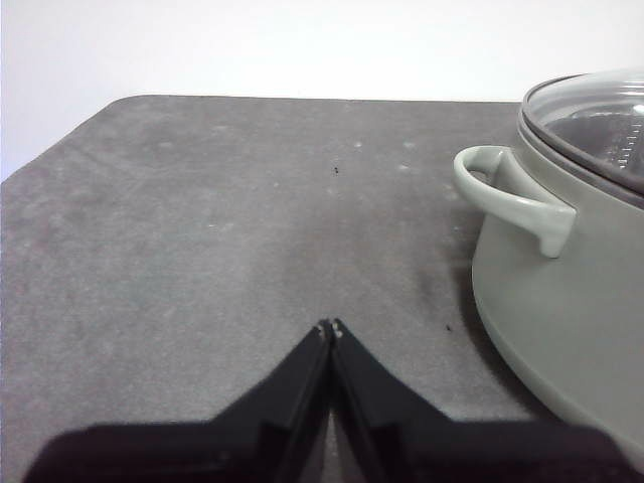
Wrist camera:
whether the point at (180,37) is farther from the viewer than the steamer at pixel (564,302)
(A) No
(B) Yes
(B)
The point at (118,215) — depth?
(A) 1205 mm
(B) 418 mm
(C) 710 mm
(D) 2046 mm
(B)
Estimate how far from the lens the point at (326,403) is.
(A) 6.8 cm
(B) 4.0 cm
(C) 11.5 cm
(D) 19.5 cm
(C)
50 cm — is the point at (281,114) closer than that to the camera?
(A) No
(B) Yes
(A)
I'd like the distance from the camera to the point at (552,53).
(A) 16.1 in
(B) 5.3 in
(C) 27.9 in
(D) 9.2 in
(C)
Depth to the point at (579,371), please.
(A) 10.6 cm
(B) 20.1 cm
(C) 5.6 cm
(B)
